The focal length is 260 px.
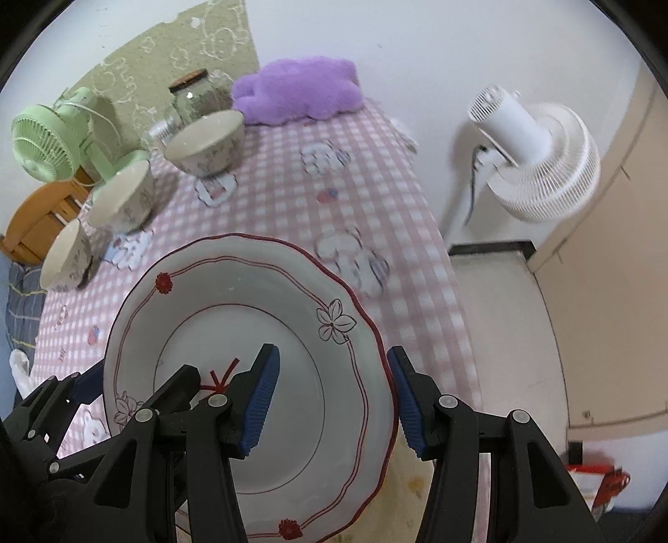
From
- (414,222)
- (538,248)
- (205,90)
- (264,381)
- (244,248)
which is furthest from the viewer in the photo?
(538,248)

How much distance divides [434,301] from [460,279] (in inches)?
35.84

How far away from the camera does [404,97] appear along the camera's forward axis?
1.379 feet

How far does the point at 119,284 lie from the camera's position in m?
0.261

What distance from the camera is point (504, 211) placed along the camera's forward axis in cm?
77.3

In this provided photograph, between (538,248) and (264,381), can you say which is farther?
(538,248)

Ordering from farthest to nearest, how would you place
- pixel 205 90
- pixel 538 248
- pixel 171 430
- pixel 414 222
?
pixel 538 248 > pixel 205 90 > pixel 414 222 > pixel 171 430

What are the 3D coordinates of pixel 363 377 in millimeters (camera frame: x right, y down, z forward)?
(13, 37, 99)

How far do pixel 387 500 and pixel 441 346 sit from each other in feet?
0.445

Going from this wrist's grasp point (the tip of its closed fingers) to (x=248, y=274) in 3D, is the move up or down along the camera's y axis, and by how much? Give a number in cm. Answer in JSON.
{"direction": "up", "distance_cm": 4.3}

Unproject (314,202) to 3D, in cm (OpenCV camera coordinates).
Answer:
(-2.0, -9.5, 28.1)

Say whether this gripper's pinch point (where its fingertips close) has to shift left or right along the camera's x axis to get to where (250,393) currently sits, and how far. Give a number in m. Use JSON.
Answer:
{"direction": "left", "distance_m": 0.029}

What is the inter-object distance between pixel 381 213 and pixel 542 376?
1.089 m

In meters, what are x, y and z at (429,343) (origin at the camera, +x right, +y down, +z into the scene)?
(0.082, 0.048, 0.201)

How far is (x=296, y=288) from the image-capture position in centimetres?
11.9

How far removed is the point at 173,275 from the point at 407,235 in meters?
0.213

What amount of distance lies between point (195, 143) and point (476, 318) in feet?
3.496

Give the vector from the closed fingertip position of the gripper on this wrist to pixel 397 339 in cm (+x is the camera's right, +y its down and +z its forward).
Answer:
(5.3, 0.8, 7.6)

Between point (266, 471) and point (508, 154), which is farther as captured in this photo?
point (508, 154)

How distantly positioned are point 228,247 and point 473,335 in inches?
39.76

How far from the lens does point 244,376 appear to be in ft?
0.290

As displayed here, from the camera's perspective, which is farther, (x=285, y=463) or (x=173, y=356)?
(x=173, y=356)

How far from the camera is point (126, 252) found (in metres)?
0.286

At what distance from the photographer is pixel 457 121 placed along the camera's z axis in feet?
1.530

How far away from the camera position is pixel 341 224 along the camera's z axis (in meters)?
0.263

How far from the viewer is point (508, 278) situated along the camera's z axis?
3.209 ft

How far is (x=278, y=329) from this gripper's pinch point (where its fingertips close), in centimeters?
3.2
